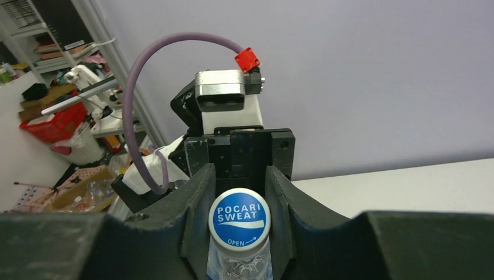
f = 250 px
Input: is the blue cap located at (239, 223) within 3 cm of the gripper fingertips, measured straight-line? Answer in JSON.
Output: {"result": false}
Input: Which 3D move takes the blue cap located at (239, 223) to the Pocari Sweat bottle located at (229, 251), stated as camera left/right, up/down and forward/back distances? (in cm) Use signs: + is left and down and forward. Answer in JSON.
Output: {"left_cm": 0.4, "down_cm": 1.1, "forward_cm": -0.4}
